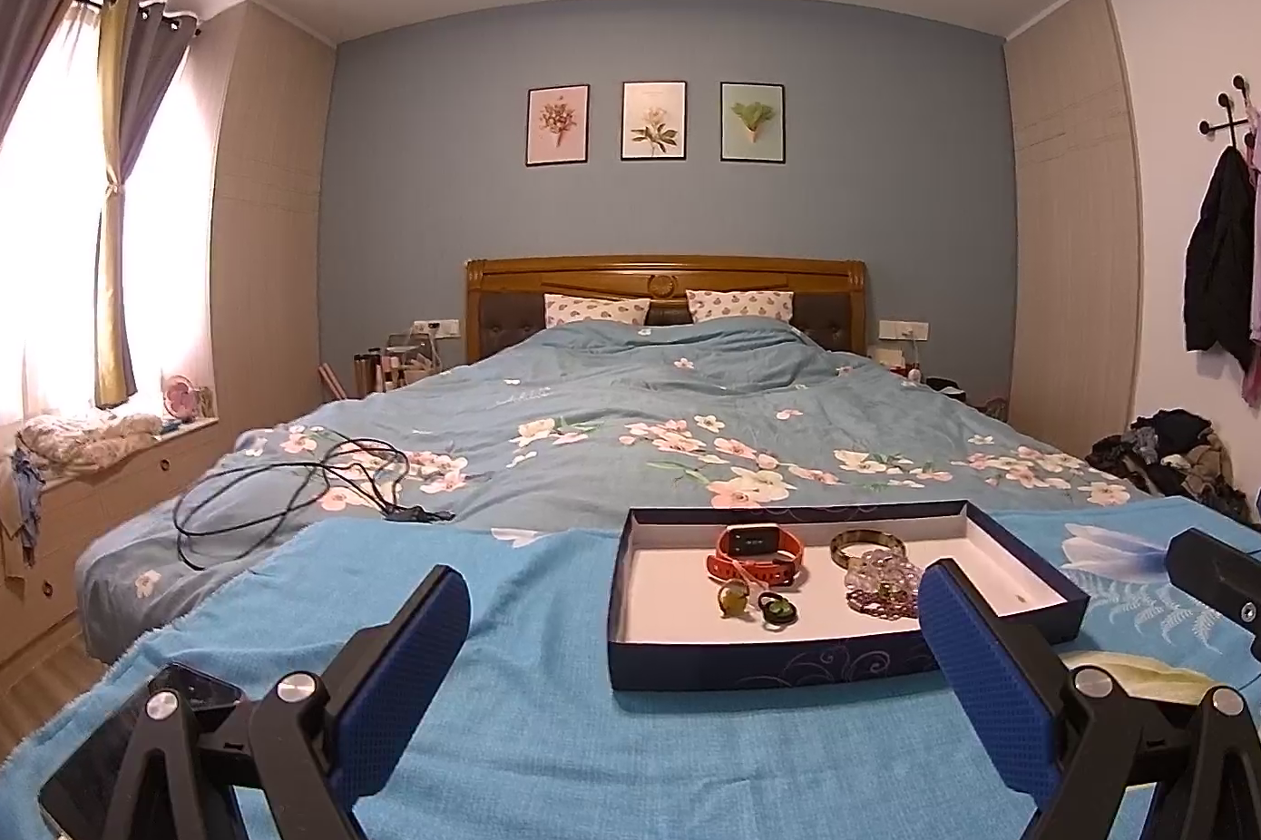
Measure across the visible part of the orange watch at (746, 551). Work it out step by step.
Real size ≈ 6.7 cm
Edges: (716, 548), (802, 558)
Size in pixels = sqrt((802 - 716)^2 + (558 - 548)^2) = 87 px
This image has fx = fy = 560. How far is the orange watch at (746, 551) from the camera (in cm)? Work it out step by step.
Depth = focal length * real size / size in pixels = 560 * 6.7 / 87 = 43.1 cm
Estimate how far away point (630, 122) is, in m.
2.327
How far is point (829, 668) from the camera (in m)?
0.270
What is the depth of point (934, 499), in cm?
75.4
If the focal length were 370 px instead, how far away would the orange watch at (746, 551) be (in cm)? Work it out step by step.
Depth = focal length * real size / size in pixels = 370 * 6.7 / 87 = 28.5 cm
